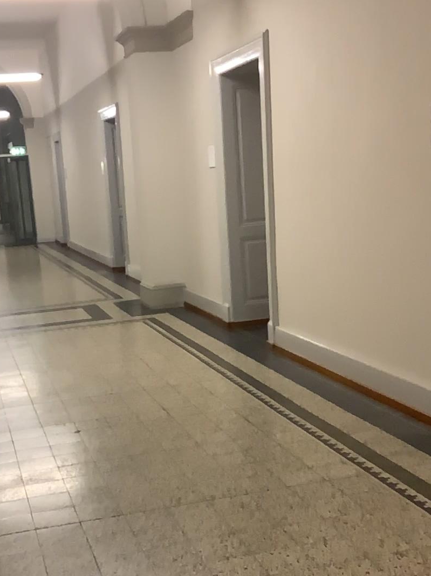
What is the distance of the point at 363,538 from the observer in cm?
346

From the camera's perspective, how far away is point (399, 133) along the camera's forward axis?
4.96 m

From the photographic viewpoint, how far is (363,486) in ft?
13.2

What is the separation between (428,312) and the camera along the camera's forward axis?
4924 mm
